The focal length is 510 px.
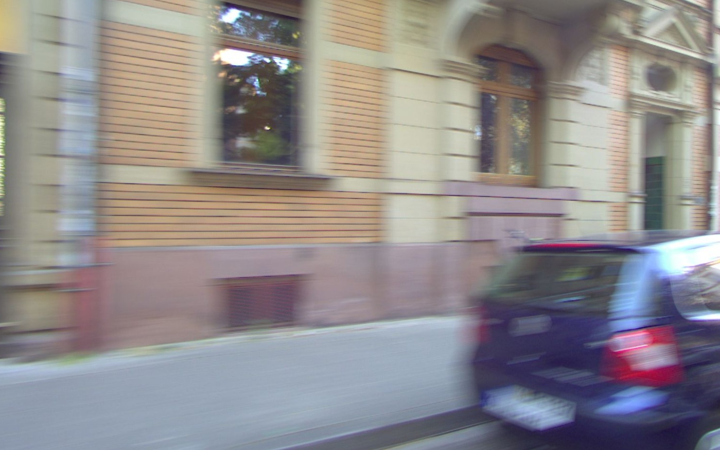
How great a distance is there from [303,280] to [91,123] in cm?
263

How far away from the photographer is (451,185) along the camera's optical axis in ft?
22.1

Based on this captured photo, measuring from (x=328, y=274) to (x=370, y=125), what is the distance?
1854 mm

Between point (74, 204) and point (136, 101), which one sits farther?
point (136, 101)

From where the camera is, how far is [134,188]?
525 centimetres

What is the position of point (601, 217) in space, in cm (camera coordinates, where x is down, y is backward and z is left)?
(-13, -820, -405)

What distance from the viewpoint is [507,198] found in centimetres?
712

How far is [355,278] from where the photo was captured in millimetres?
6255

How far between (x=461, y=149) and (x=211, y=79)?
3294 millimetres

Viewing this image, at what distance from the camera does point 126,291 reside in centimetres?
522

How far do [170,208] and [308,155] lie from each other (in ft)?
5.30

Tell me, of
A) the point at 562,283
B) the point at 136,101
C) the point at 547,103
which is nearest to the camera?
the point at 562,283

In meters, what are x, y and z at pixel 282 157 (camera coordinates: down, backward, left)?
(-0.84, -6.59, 0.99)

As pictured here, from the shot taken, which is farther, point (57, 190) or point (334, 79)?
point (334, 79)

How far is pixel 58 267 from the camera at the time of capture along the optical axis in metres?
4.89

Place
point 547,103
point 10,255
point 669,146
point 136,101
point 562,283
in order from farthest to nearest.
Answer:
1. point 669,146
2. point 547,103
3. point 136,101
4. point 10,255
5. point 562,283

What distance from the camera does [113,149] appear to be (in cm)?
516

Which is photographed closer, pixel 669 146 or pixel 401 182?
pixel 401 182

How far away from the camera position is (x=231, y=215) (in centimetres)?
564

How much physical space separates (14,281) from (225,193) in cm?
198

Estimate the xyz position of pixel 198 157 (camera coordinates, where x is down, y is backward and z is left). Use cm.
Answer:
(-69, -550, 169)

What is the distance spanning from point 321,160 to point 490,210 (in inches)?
99.1

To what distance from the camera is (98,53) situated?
509cm
